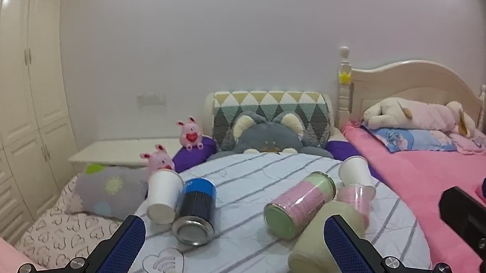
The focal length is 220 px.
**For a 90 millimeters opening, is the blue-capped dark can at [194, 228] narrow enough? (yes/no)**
yes

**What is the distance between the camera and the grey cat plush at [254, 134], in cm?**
106.8

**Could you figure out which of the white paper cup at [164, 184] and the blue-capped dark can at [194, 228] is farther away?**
white paper cup

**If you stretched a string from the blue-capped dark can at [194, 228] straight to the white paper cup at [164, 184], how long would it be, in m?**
0.117

